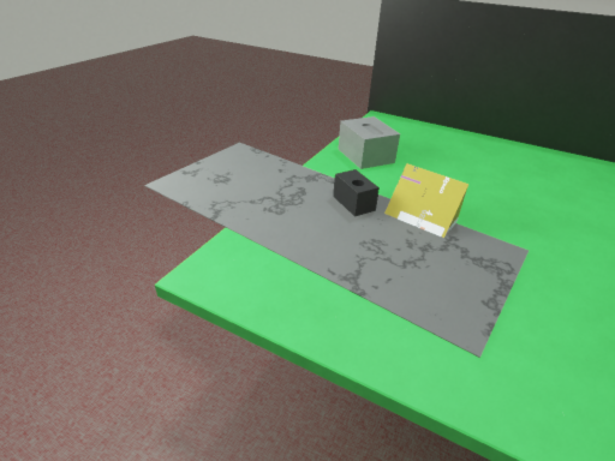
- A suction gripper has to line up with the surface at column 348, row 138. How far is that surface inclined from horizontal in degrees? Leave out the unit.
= 90
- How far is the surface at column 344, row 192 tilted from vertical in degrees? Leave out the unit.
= 0
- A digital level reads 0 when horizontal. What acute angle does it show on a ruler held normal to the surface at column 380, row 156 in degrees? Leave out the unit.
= 0
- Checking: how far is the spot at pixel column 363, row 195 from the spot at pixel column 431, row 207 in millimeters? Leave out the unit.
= 128
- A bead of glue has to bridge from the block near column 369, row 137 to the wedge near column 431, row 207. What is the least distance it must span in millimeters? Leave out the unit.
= 148
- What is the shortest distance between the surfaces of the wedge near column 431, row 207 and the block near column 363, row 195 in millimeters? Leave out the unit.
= 18
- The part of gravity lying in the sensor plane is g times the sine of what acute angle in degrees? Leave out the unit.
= 54
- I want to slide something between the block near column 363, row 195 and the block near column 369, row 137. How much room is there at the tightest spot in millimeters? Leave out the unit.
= 108
